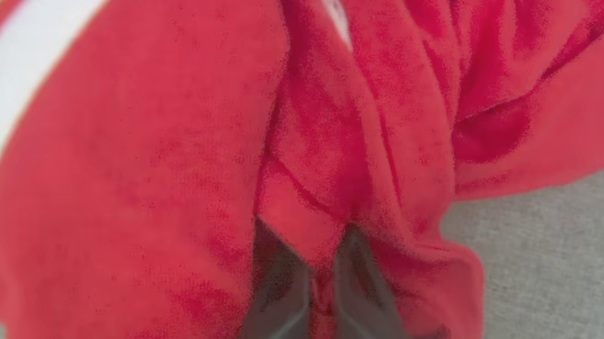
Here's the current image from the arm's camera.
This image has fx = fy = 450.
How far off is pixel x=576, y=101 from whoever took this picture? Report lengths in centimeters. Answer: 10.9 cm
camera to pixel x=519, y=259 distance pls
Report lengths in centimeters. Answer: 12.1 cm
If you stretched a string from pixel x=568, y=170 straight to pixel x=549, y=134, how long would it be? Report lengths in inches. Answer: 0.6 in
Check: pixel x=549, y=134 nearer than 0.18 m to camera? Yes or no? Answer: yes
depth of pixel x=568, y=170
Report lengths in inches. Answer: 4.6 in
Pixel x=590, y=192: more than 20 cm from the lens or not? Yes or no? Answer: no
